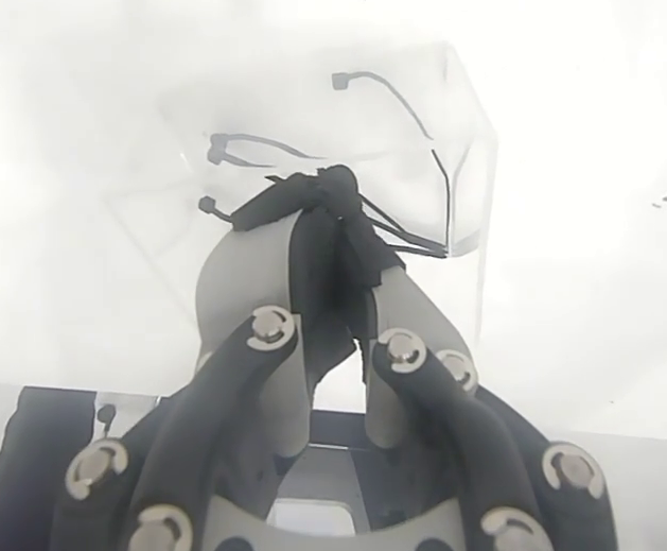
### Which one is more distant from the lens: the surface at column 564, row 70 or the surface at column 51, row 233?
the surface at column 51, row 233

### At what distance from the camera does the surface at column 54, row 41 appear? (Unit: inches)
approx. 4.8in

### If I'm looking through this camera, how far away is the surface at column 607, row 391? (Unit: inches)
approx. 12.0in

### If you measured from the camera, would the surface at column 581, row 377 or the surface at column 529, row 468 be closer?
the surface at column 529, row 468

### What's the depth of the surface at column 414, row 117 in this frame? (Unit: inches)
approx. 5.6in

